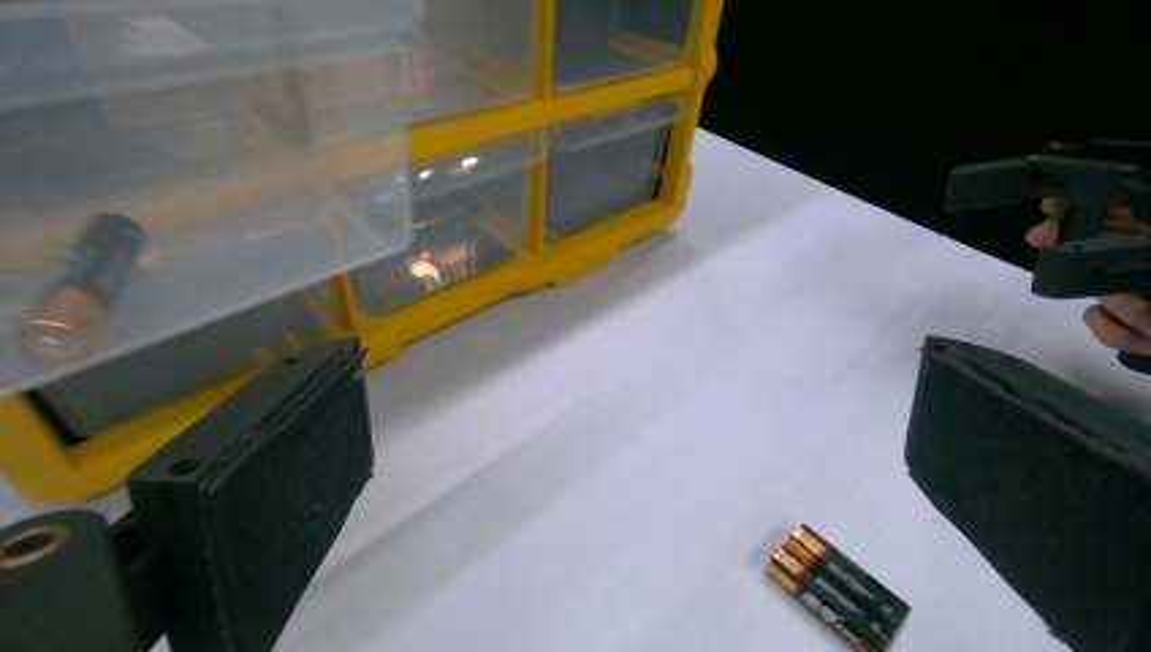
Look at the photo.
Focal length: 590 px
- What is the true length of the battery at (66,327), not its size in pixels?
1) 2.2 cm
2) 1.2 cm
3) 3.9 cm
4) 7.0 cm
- 3
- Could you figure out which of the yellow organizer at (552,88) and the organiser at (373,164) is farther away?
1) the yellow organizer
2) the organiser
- 1
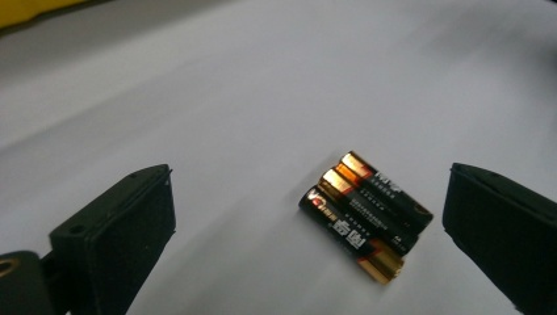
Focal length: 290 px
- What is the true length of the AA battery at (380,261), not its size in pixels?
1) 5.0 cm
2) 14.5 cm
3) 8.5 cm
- 1
